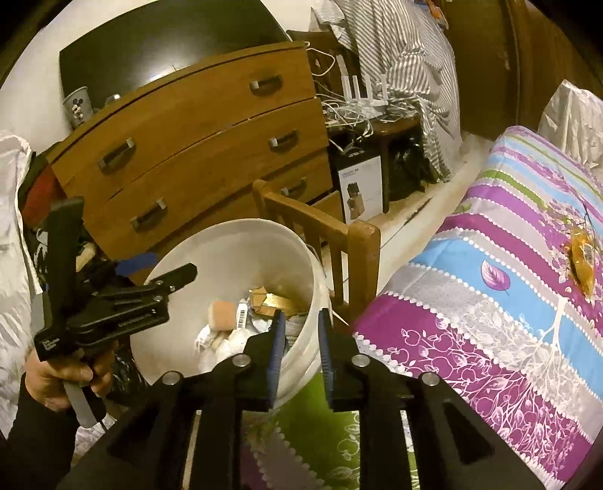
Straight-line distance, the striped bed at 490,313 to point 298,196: 67.9 cm.
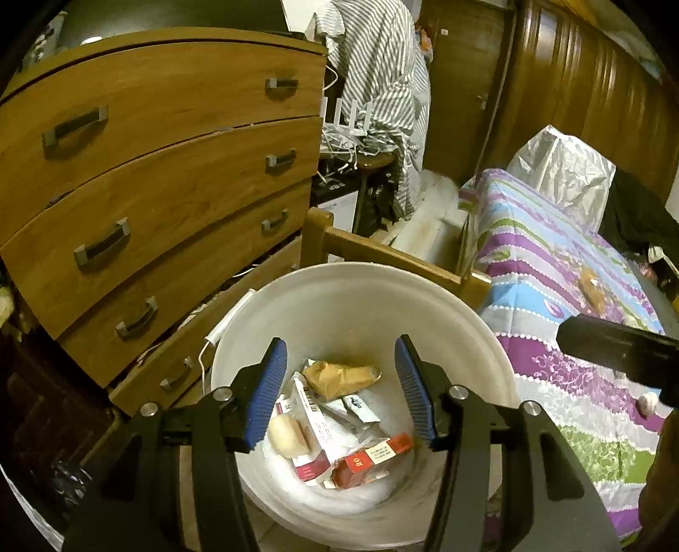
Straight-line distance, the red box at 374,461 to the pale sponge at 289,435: 9.3 cm.
